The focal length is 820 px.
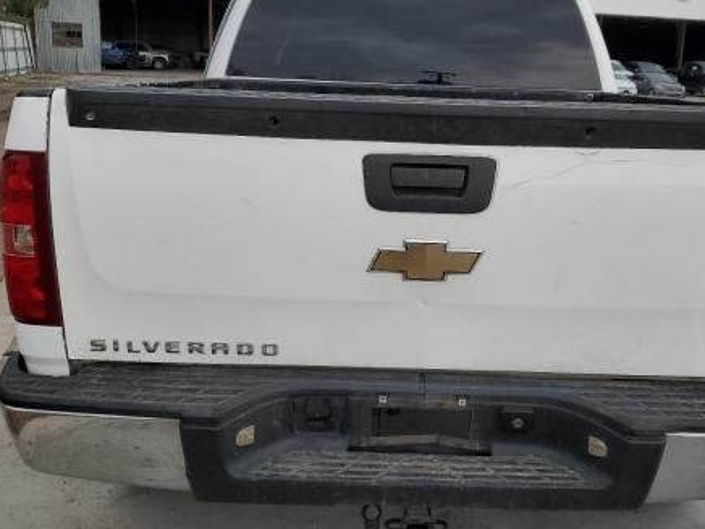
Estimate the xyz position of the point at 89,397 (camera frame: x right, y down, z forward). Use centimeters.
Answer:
(-69, 35, 223)

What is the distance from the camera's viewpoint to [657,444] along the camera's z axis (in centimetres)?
209

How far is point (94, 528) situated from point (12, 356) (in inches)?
39.2

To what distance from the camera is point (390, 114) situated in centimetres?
209

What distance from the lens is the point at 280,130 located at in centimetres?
211

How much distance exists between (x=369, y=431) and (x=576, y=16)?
106 inches

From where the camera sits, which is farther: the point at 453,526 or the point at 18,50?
the point at 18,50

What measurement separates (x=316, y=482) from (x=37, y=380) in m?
0.82

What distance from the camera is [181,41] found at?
170 ft

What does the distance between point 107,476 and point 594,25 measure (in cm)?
317

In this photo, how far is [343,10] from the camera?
13.0ft

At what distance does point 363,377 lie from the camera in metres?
2.25

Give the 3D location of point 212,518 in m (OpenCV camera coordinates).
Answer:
(-0.54, 0.98, 3.23)

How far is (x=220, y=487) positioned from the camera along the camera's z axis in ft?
7.36

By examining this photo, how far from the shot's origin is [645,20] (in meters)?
42.9

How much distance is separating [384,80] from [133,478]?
2.30 metres

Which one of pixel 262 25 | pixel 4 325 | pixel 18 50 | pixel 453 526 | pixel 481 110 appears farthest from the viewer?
pixel 18 50

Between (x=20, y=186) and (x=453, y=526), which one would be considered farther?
(x=453, y=526)

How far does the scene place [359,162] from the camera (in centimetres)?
211

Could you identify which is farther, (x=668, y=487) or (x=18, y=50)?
(x=18, y=50)

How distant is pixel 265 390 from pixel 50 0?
40994 mm

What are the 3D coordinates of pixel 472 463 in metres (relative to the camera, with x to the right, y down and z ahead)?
(0.33, 0.55, 2.23)

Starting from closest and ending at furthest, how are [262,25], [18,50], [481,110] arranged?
1. [481,110]
2. [262,25]
3. [18,50]
